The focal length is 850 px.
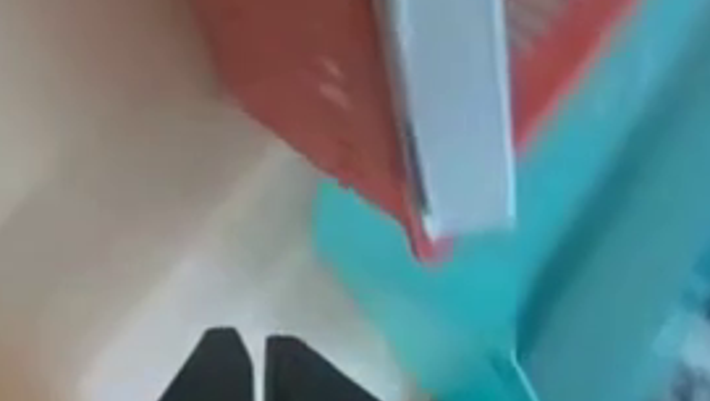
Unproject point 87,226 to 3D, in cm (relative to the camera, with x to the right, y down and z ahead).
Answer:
(-5.5, 0.5, 17.1)

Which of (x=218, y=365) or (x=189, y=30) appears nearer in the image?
(x=218, y=365)

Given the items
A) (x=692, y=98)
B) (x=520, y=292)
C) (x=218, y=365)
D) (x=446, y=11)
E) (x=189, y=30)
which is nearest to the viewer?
(x=218, y=365)

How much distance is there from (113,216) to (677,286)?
284 mm

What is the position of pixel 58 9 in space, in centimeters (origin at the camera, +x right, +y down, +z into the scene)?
(-5.3, -3.5, 14.8)

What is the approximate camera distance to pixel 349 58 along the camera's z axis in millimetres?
129

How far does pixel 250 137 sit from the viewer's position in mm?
205

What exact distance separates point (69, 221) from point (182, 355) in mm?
60

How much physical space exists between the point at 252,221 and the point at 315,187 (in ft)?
0.083

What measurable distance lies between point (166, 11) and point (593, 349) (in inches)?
10.70

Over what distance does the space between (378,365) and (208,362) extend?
8.57 inches

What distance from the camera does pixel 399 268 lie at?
0.780 feet

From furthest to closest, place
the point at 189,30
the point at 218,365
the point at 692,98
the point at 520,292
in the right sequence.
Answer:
the point at 692,98, the point at 520,292, the point at 189,30, the point at 218,365

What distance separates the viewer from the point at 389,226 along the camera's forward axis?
0.226 metres

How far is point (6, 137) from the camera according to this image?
14.6 centimetres

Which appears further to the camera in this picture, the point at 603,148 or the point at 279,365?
the point at 603,148

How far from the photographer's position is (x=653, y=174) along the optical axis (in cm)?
41.6

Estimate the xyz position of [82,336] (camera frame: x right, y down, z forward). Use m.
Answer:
(-0.060, 0.030, 0.180)

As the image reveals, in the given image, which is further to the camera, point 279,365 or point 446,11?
point 446,11

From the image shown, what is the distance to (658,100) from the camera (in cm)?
42.7

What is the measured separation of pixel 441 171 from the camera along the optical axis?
0.138 m

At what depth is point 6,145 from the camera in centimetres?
14.7

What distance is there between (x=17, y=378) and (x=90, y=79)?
6.5 cm
